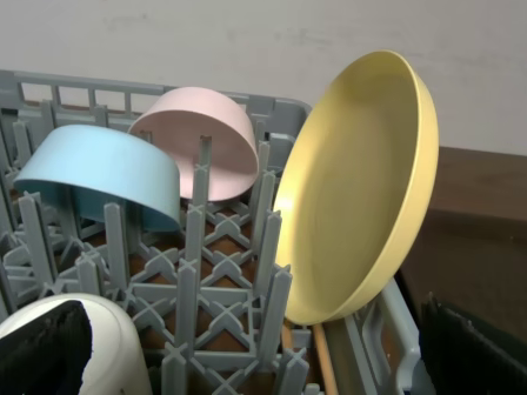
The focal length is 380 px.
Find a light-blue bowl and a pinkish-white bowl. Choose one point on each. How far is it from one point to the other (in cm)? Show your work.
Light-blue bowl: pixel (91, 160), depth ≈ 23.8 cm
Pinkish-white bowl: pixel (193, 113), depth ≈ 31.9 cm
Difference in the image plane ≈ 6.8 cm
Depth difference = 31.9 − 23.8 = 8.1 cm
Straight-line distance = √(difference in the image plane² + depth difference²) = √(6.8² + 8.1²) = 10.6 cm
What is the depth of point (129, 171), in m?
0.246
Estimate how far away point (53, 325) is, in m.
0.083
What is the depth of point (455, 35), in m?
0.548
